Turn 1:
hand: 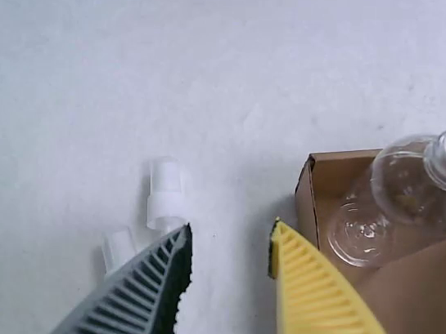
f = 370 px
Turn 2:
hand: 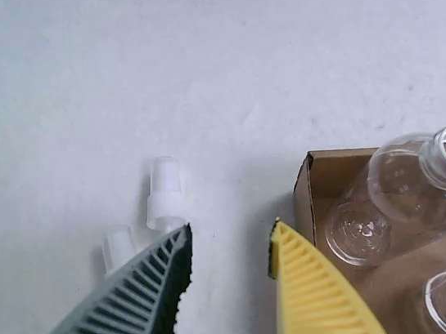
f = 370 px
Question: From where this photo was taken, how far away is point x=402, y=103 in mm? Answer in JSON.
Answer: {"estimate_mm": 256}

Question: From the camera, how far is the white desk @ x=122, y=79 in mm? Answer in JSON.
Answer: {"estimate_mm": 263}

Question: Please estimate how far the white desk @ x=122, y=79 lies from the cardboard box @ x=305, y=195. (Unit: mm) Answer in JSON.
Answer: {"estimate_mm": 155}

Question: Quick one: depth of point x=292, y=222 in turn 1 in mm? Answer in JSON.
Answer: {"estimate_mm": 223}

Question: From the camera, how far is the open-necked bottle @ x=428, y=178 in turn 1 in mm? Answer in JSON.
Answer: {"estimate_mm": 131}

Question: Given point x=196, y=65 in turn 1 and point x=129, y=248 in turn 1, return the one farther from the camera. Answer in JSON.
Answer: {"estimate": "point x=196, y=65 in turn 1"}

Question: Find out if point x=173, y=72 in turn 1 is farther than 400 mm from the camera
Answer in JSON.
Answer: {"estimate": false}

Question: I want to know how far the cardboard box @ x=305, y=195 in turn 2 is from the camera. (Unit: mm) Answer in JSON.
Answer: {"estimate_mm": 190}

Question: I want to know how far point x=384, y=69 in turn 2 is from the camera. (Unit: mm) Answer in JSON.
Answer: {"estimate_mm": 266}

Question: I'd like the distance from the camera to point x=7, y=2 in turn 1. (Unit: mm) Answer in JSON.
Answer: {"estimate_mm": 295}

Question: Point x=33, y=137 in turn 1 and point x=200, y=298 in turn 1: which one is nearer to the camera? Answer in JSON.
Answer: {"estimate": "point x=200, y=298 in turn 1"}

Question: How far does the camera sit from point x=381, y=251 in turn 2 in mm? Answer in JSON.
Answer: {"estimate_mm": 198}

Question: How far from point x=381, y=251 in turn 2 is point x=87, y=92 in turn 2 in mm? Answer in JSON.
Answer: {"estimate_mm": 212}

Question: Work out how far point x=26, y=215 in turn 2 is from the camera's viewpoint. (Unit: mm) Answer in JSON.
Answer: {"estimate_mm": 223}

